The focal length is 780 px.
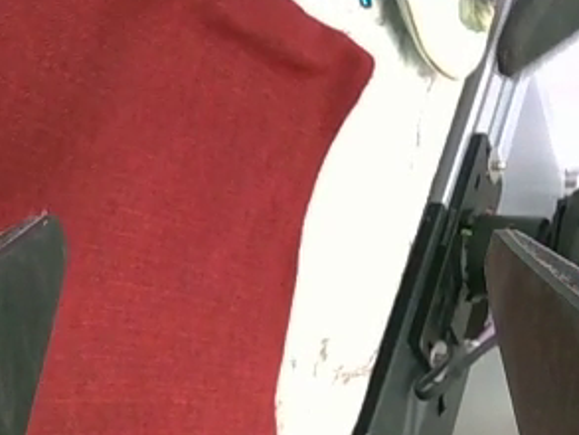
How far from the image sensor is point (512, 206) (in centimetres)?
70.5

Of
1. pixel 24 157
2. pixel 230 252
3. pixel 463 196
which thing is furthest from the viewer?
pixel 463 196

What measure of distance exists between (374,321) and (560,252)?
0.460 ft

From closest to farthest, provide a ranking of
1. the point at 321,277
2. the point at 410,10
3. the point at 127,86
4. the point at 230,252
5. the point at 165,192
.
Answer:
the point at 127,86, the point at 165,192, the point at 230,252, the point at 321,277, the point at 410,10

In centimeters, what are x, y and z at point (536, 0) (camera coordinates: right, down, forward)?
(5.0, -4.4, 15.2)

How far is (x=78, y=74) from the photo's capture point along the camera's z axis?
25.6 centimetres

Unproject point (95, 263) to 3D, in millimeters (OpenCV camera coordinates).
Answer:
(-66, 16, 268)

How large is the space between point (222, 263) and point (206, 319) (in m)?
0.024

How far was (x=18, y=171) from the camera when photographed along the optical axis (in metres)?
0.238

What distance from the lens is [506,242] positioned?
136 millimetres

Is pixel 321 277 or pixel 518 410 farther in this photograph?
pixel 321 277

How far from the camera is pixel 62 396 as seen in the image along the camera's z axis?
25.9cm

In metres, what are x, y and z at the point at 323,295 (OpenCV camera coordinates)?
(0.018, 0.041, 0.416)

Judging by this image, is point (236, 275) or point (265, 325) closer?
point (236, 275)

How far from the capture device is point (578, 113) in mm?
828

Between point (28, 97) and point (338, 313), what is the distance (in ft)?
0.785

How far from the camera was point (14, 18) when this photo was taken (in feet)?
0.761

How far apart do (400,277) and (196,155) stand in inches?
8.97

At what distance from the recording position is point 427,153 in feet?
1.753

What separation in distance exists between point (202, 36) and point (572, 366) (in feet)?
0.780

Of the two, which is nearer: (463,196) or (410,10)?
(410,10)

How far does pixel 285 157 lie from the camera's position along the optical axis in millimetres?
369

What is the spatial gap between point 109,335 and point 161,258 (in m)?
0.036
